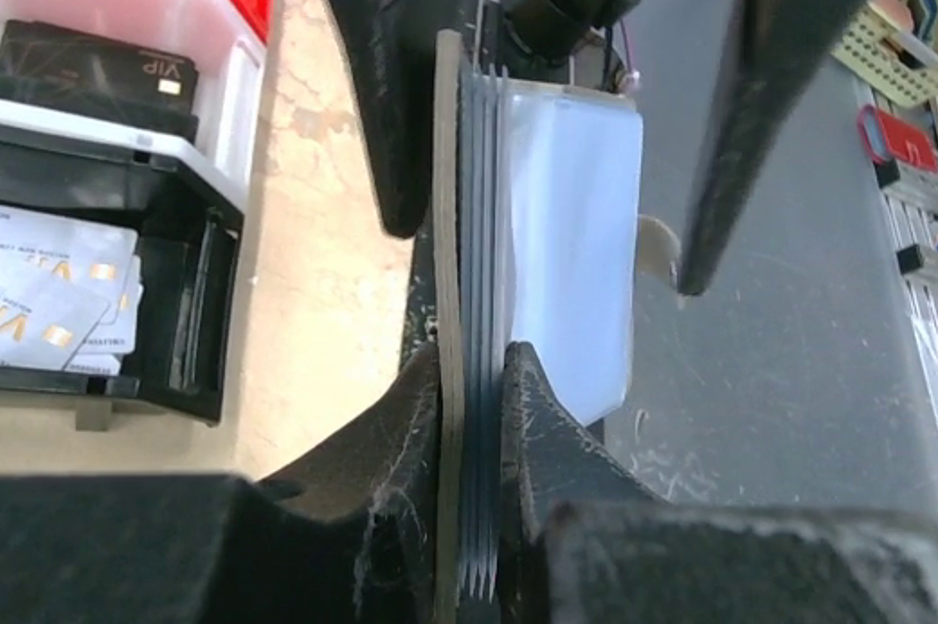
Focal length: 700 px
Operator: Estimate the straight-line distance from the gripper tips to the silvery credit card @ column 89, row 254. Tell me briefly.
Robot: Close to 12 inches.
